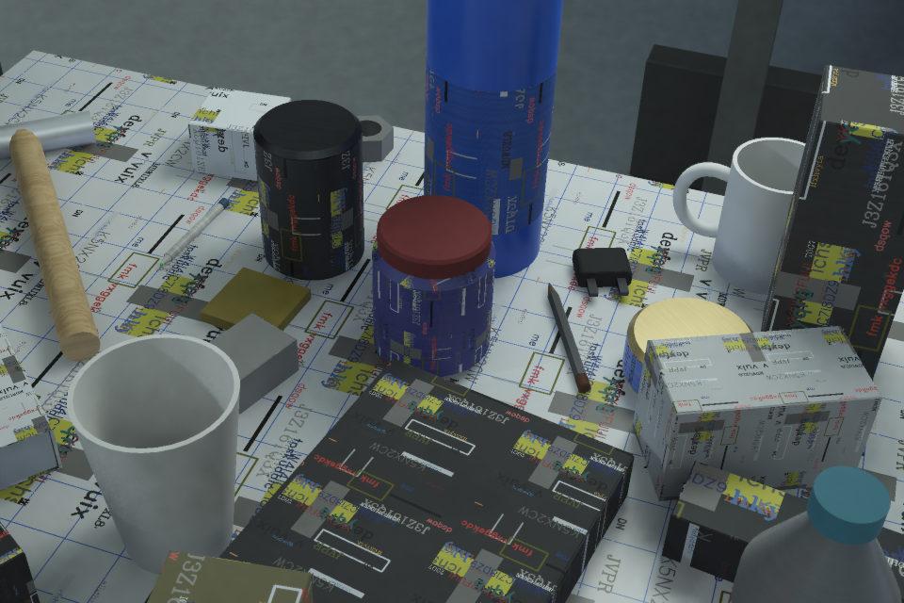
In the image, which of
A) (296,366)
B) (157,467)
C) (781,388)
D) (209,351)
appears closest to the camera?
(157,467)

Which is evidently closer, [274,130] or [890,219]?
[890,219]

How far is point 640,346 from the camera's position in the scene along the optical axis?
2.586 ft

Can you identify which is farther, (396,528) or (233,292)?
(233,292)

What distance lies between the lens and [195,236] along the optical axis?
91.4 centimetres

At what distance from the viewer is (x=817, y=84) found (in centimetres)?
236.2

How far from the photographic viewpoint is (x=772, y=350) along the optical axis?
730 mm

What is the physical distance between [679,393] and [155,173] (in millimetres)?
487

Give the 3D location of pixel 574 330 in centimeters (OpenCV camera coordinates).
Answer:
(8.5, 2.0, 85.1)

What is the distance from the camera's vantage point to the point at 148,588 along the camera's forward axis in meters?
0.676

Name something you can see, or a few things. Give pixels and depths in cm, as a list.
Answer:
- cup (157, 413): 69.1 cm
- can (311, 188): 82.8 cm

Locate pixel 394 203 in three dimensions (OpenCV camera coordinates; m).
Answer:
(-0.045, -0.077, 0.961)

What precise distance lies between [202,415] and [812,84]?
75.88 inches

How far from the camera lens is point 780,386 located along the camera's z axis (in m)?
0.706

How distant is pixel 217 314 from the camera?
84.0 cm

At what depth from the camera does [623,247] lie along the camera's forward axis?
92.6 cm

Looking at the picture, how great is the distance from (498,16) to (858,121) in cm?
22.3

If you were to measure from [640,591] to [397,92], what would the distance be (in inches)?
88.23
